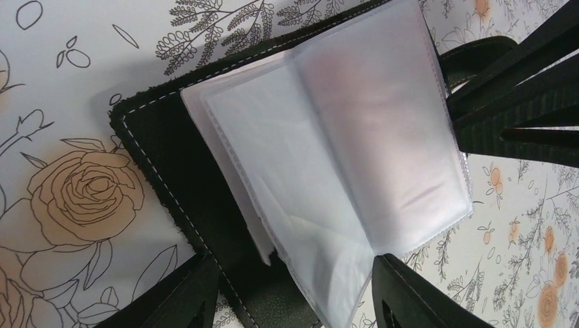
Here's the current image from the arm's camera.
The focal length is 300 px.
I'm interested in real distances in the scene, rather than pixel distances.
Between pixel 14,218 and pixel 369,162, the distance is 10.8 centimetres.
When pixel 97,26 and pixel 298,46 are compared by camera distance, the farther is pixel 298,46.
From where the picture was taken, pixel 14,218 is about 7.4 centimetres away.
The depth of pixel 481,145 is 11.9 centimetres.
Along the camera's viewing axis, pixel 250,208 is 10.0 centimetres out.
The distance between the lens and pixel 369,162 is 11.4 centimetres.
